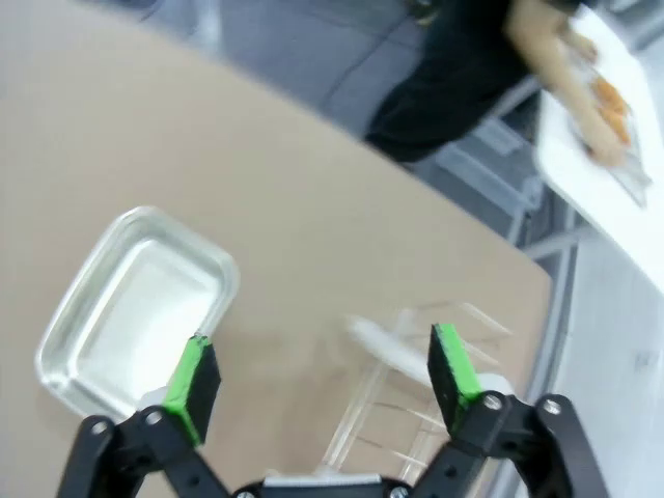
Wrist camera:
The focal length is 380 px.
Question: closer one? the point at x=138, y=99 / the point at x=370, y=55
Answer: the point at x=138, y=99

Question: Which sits in front relative to the camera, the point at x=579, y=162 or the point at x=205, y=272?
Answer: the point at x=205, y=272

Question: Nearer to camera: the point at x=504, y=255, or the point at x=259, y=461?
Answer: the point at x=259, y=461

Question: distance from camera to the point at x=391, y=225?
Answer: ~44 cm

Question: Find the distance between the point at x=138, y=99 and the point at x=259, y=461.
Answer: ~43 cm

